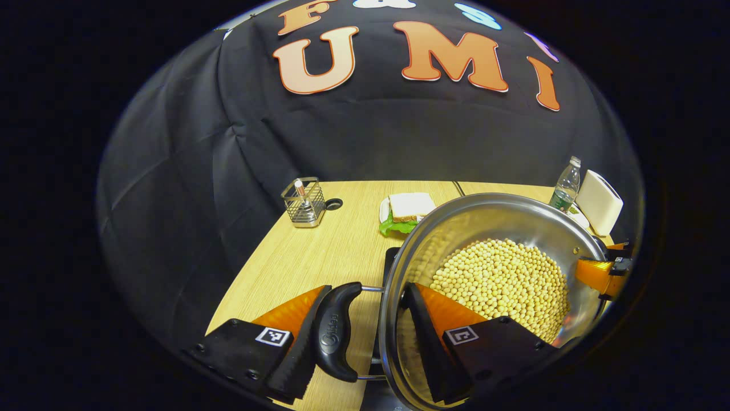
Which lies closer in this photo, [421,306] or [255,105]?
[421,306]

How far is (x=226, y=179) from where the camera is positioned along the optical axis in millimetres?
543

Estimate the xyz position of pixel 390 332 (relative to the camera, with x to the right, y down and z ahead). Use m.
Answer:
(0.016, 0.083, 0.082)

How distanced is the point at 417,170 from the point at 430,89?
311mm

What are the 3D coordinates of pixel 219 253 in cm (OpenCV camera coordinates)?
(-55.3, 19.9, 51.6)

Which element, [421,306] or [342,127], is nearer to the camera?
[421,306]

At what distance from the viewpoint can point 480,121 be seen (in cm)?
42.6

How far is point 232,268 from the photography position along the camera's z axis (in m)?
0.570

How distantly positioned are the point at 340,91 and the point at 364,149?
0.228 m

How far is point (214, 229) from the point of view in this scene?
501 millimetres

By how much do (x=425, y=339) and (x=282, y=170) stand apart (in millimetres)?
738

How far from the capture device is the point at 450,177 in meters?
0.590

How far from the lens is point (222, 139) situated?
1.630ft

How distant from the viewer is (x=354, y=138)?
537 millimetres

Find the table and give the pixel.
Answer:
(320, 252)

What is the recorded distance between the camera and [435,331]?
0.213 feet

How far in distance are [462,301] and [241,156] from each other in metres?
0.827

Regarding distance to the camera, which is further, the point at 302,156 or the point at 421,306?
the point at 302,156
